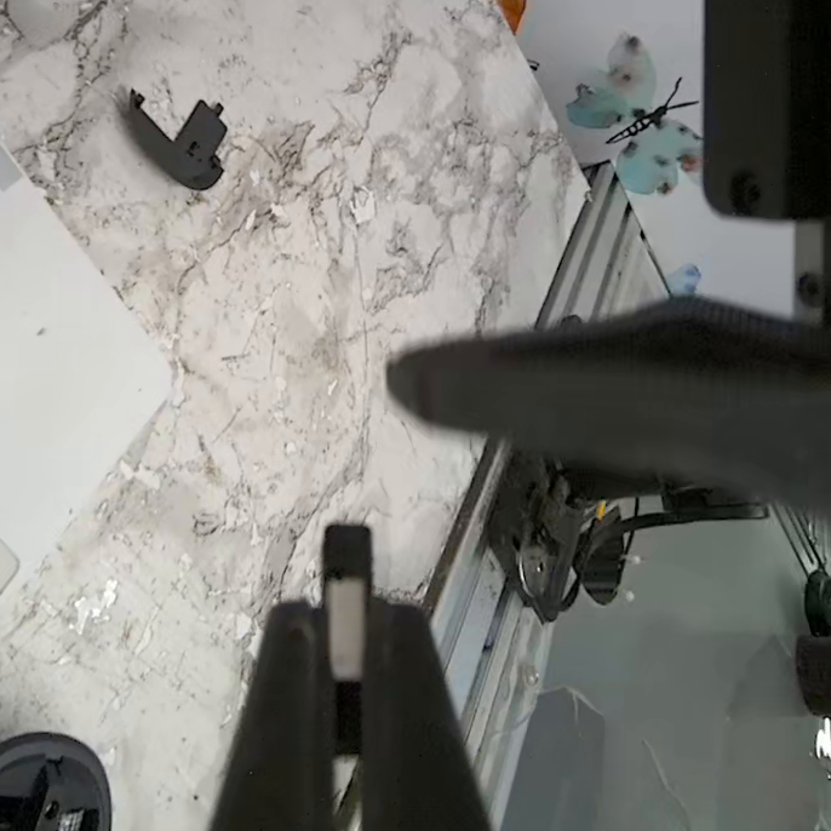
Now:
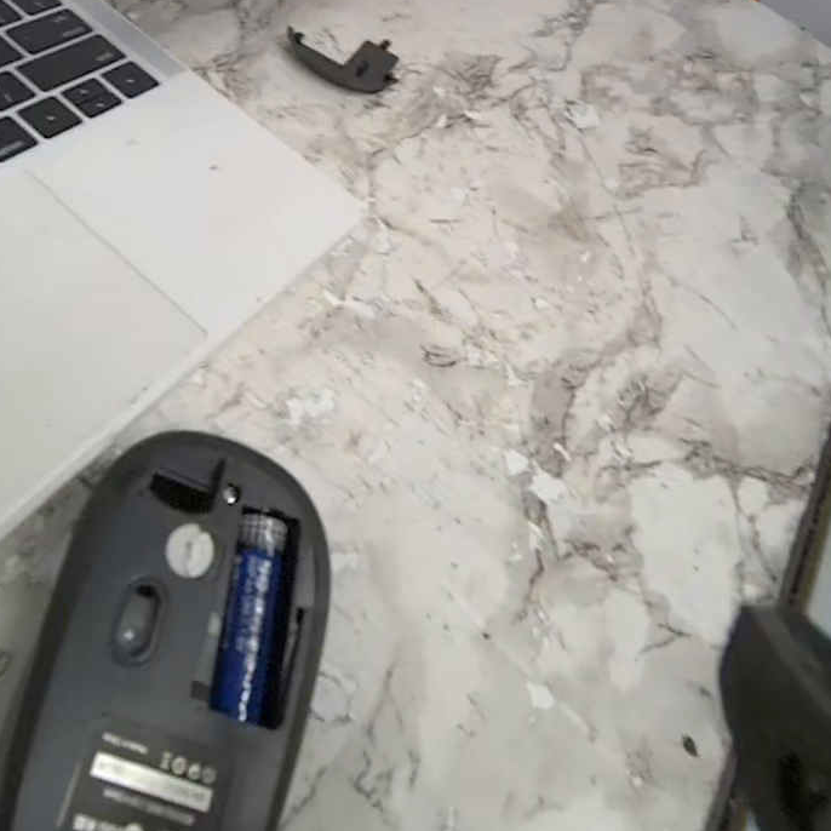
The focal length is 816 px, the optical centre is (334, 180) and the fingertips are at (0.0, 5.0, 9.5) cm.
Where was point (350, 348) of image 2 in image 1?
[136, 528]
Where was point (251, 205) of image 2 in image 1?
[73, 385]
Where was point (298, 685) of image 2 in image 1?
out of view
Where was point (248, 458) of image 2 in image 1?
[65, 767]
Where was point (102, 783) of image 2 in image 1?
out of view
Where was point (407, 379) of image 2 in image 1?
[176, 555]
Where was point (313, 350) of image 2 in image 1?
[104, 538]
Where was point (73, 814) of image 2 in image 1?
out of view
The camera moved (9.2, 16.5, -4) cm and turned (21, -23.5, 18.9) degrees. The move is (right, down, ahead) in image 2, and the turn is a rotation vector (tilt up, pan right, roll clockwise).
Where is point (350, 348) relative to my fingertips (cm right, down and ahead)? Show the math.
In image 1: (136, 528)
Lens distortion: small
With the camera's turn undone = (136, 528) rotated by (-21, 23.5, -18.9) degrees = (690, 981)
Disparity in y = 981 − 348 = 633 px
Pixels from centre = 981 − 180 = 801 px
Depth = (focal length × move down − pixels from centre × move ahead) / disparity = (816 × 16.5 − 801 × (-4)) / 633 = (13464 − (-3204)) / 633 = 16668 / 633 = 26.3 cm
Right of the camera ≈ 0.5 cm
Down from the camera ≈ 5.1 cm
Offset = (right, down, depth) − fingertips = (0.5, 5.1, 26.3) − (0.0, 5.0, 9.5) = (0.5, 0.1, 16.8) cm
Would closing now pinch that exact spot? no
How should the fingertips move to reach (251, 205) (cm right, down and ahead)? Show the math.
In image 1: (73, 385)
Lens distortion: small
With the camera's turn undone = (73, 385) rotated by (-21, 23.5, -18.9) degrees = (547, 771)
Disparity in y = 771 − 205 = 566 px
Pixels from centre = 771 − 180 = 591 px
Depth = (focal length × move down − pixels from centre × move ahead) / disparity = (816 × 16.5 − 591 × (-4)) / 566 = (13464 − (-2364)) / 566 = 15828 / 566 = 28.0 cm
Right of the camera = (x − centre x) × depth / focal length = (251 − 334) × 28.0 / 816 = -2.8 cm
Down from the camera = (y − centre y) × depth / focal length = (205 − 180) × 28.0 / 816 = 0.9 cm
Offset = (right, down, depth) − fingertips = (-2.8, 0.9, 28.0) − (0.0, 5.0, 9.5) = (-2.8, -4.1, 18.5) cm
Would closing now pinch that exact spot? no
